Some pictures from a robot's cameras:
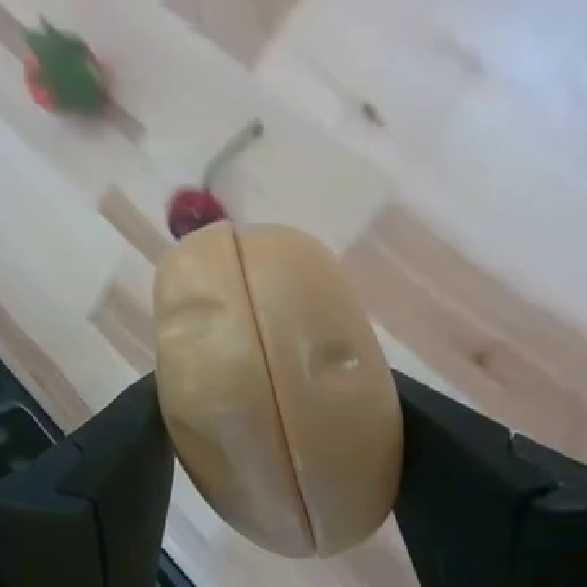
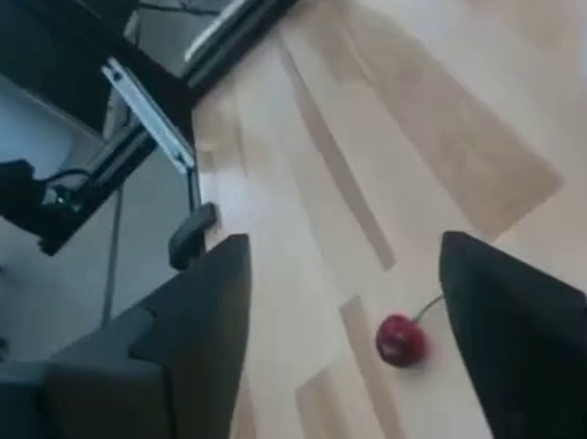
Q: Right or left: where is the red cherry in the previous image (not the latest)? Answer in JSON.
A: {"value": "left"}
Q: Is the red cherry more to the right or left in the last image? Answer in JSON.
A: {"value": "right"}
